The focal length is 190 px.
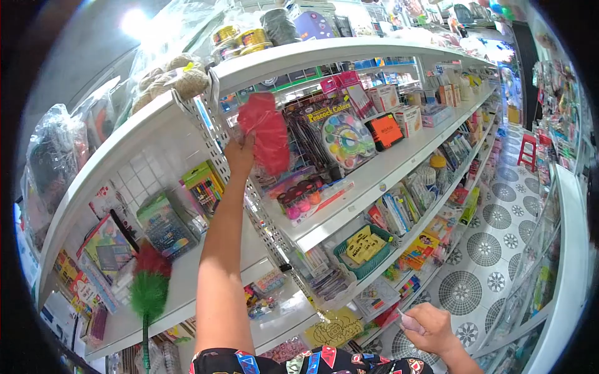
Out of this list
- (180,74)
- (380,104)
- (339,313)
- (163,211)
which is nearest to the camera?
(180,74)

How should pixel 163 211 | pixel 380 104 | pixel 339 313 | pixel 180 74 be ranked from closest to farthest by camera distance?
pixel 180 74
pixel 163 211
pixel 380 104
pixel 339 313

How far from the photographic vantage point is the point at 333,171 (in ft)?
1.640

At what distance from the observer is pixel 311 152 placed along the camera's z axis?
0.600 metres

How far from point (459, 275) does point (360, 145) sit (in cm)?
145.6

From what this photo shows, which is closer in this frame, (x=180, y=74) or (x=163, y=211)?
(x=180, y=74)

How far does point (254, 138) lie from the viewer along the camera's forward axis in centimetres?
42.2

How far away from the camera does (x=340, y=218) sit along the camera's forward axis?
42.6 centimetres

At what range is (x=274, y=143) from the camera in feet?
1.540

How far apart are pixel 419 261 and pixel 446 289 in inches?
24.41

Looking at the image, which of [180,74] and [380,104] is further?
[380,104]

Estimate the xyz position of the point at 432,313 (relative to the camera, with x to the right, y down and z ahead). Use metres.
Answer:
(0.203, 0.186, 0.224)

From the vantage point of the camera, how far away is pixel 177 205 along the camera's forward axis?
1.773 ft

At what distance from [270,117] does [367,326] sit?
1241 mm

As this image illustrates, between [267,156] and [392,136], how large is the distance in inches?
17.15

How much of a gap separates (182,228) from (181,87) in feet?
1.307

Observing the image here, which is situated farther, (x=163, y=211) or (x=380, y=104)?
(x=380, y=104)

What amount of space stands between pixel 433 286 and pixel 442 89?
4.584ft

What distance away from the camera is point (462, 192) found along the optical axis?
1.132 metres

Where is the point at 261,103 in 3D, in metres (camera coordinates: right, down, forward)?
(-0.102, -0.208, 0.364)

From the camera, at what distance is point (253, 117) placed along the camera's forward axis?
0.378m

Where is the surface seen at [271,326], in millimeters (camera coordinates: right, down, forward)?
(-132, 440, 551)

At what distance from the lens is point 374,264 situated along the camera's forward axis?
618 millimetres
